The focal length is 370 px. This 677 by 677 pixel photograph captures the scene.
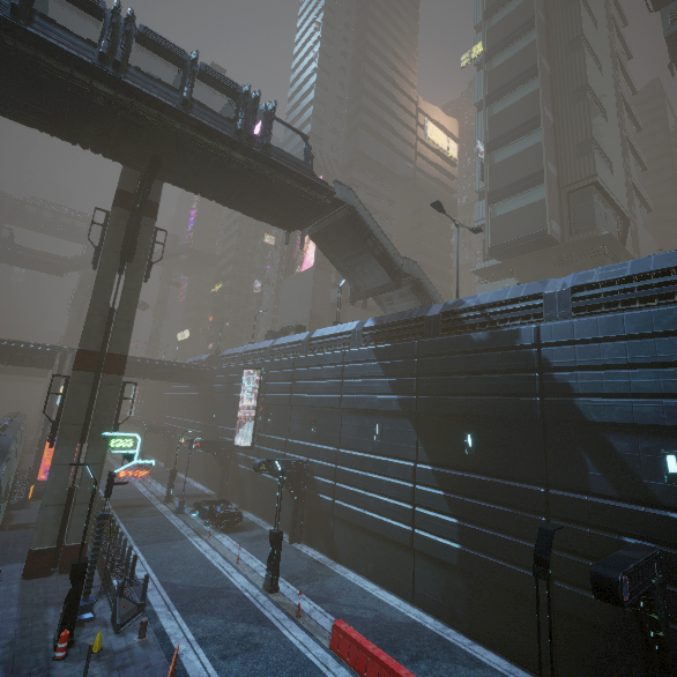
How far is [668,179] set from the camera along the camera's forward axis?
72934 mm

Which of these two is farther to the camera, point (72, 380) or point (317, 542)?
point (317, 542)

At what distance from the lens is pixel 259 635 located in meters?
13.8

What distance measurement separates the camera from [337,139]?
2189 inches

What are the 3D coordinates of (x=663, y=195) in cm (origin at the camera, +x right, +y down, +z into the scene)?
(6712, -2954, 7350)

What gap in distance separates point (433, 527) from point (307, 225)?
20522 mm

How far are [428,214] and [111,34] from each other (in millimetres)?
55674

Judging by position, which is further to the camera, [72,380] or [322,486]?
[322,486]

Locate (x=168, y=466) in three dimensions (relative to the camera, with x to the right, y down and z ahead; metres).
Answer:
(-21.01, 15.67, 46.88)

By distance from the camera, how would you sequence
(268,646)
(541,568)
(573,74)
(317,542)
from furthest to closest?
(573,74) → (317,542) → (268,646) → (541,568)

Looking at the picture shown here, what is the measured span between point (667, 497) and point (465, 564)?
7.58 m

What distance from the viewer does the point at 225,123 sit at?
18672mm

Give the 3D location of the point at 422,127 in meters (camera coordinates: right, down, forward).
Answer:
(15.06, -37.89, 64.54)

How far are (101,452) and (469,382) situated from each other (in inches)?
714

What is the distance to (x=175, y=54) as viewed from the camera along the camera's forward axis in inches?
667

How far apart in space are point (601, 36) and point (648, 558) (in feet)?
176

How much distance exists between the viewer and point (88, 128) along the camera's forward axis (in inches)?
684

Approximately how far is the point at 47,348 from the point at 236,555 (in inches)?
1065

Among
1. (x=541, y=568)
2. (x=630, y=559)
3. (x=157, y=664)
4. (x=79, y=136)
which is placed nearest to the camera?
(x=541, y=568)

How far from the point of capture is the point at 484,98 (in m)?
39.0

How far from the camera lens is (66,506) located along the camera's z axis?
1825cm

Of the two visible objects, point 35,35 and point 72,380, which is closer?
point 35,35

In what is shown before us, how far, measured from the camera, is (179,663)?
12.2 metres
